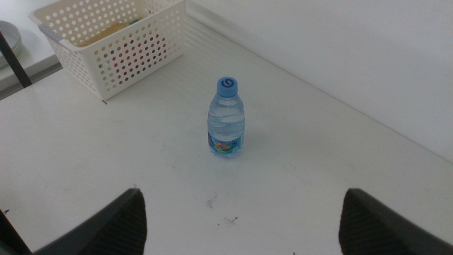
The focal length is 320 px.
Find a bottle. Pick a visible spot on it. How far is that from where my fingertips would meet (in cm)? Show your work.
Where the fingertips would meet: at (241, 215), depth ≈ 11.9 cm
Bottle: at (225, 115), depth ≈ 50.0 cm
Forward = object depth - fingertip depth = 50.0 - 11.9 = 38.1 cm
Right of the fingertips ≈ -0.2 cm
Down from the fingertips ≈ -5.3 cm
Distance = √(forward² + right² + down²) = √(38.1² + (-0.2)² + (-5.3)²) = 38.5 cm
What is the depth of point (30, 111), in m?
0.652
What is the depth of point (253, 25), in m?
0.747
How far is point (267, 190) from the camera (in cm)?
55.3
